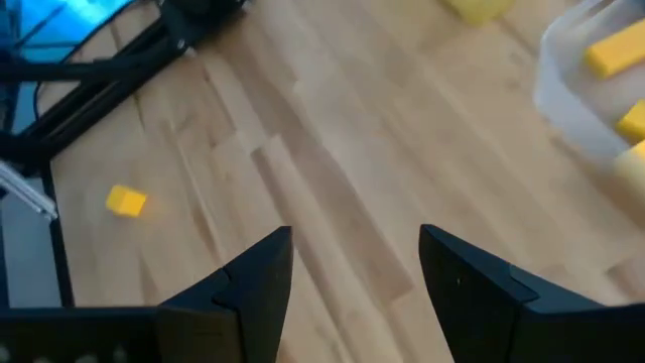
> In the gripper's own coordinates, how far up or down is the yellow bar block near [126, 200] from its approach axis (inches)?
You'd move 4.5 in down.
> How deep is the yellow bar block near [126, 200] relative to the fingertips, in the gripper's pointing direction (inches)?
Around 11.3 in forward.
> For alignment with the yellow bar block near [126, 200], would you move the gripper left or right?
From what I can see, left.
